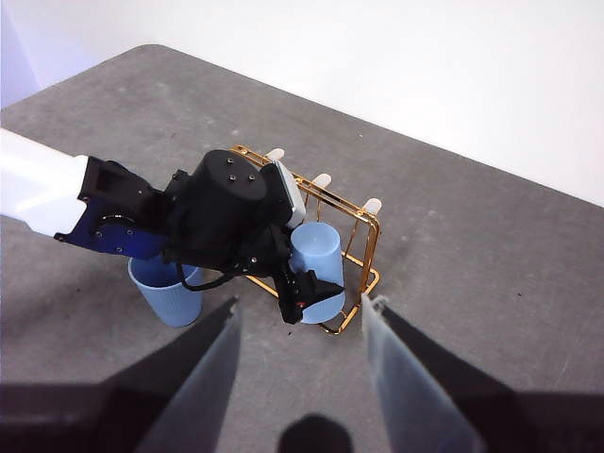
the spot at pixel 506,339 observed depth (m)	0.583
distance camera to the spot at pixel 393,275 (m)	0.645
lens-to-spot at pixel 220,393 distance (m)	0.106
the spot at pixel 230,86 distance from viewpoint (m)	0.974
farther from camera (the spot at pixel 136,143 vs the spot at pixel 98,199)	spot at pixel 136,143
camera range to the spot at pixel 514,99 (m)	0.744
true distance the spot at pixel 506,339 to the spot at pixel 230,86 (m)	0.760
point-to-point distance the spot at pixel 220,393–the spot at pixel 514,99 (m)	0.787
